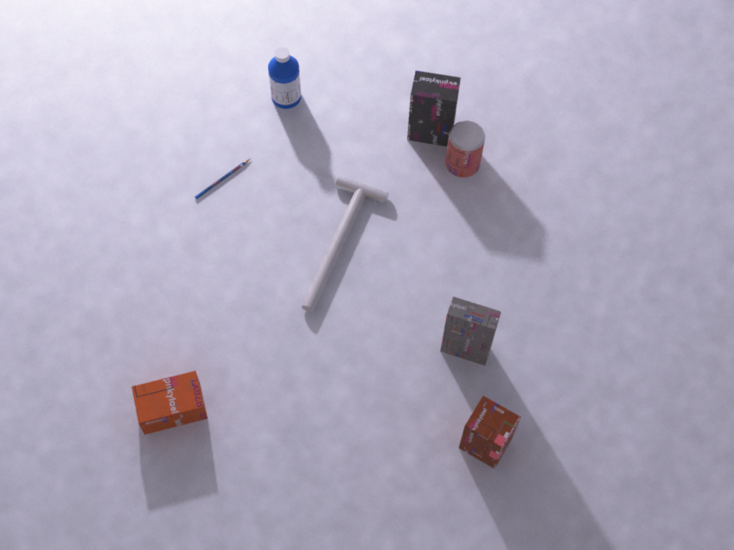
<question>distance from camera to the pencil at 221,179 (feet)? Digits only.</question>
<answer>7.5</answer>
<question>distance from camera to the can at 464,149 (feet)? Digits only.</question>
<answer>7.2</answer>
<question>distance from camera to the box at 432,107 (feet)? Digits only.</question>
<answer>7.3</answer>
